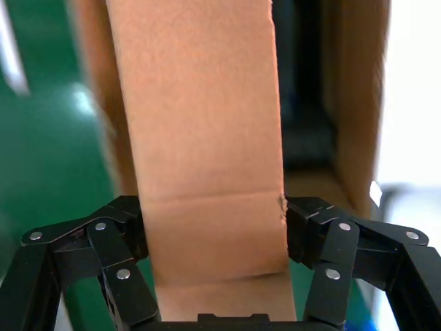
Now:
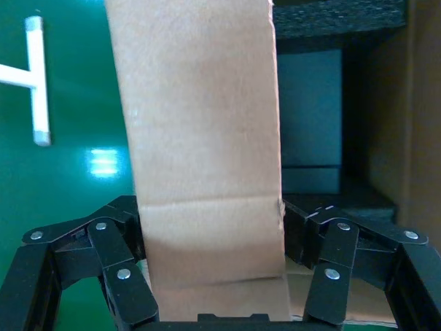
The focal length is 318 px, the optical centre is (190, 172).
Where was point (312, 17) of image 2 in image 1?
out of view
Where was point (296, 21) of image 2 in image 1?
out of view
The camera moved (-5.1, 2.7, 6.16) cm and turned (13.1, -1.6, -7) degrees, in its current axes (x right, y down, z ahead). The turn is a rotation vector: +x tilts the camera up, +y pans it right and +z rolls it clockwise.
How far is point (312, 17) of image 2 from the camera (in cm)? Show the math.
Match in image 1: out of view, so can't triangulate
Estimated depth ≈ 38.3 cm
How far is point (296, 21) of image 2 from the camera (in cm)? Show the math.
Match in image 1: out of view, so can't triangulate
Estimated depth ≈ 38.8 cm
